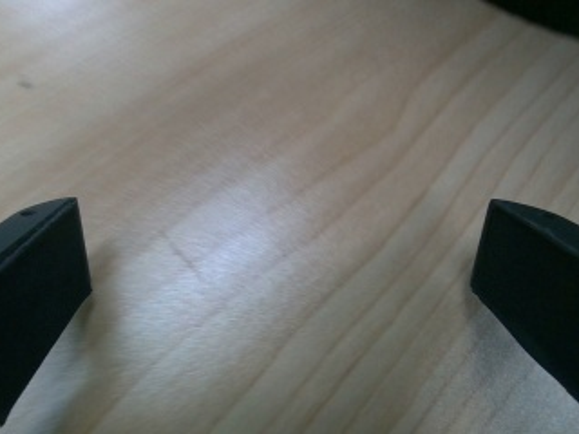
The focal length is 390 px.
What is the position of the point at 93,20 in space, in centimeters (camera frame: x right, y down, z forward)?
(-6.7, -6.7, 12.8)

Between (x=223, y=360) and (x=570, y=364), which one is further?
(x=223, y=360)

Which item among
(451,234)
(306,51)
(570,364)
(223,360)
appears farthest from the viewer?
(306,51)

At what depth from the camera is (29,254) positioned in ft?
0.204

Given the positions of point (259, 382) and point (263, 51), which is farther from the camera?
point (263, 51)

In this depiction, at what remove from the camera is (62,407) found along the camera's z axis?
0.274ft

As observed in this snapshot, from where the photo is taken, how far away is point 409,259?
0.109 m

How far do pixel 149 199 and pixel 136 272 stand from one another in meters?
0.021

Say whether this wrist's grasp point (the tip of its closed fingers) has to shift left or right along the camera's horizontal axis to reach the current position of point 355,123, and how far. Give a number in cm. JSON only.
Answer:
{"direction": "right", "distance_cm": 2.0}

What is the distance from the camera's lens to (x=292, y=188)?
11.2 cm

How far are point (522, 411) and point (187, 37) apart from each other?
14.3cm

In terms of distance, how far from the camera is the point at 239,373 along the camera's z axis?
92mm

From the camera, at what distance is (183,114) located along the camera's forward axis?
0.118 metres

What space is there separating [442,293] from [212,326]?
0.196 feet

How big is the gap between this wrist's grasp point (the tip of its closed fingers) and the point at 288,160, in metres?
0.019

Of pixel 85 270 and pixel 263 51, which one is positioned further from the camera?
pixel 263 51

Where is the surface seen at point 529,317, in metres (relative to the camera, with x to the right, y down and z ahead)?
(0.046, 0.019, 0.080)

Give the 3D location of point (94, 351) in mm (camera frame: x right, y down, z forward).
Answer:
(-46, 32, 89)

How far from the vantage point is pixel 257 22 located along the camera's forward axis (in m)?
0.137

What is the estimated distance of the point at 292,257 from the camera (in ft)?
0.342

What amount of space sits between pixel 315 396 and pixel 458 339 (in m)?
0.039

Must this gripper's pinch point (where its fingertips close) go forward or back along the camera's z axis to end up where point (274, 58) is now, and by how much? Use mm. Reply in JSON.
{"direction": "forward", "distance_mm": 19}

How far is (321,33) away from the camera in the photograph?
0.138 m

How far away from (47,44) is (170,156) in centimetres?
6.1

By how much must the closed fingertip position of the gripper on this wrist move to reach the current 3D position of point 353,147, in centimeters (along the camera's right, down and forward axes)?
(1.9, -2.3, 0.8)

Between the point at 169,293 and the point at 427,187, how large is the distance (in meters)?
0.079

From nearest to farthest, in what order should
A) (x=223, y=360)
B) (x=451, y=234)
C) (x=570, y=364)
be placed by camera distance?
(x=570, y=364) → (x=223, y=360) → (x=451, y=234)
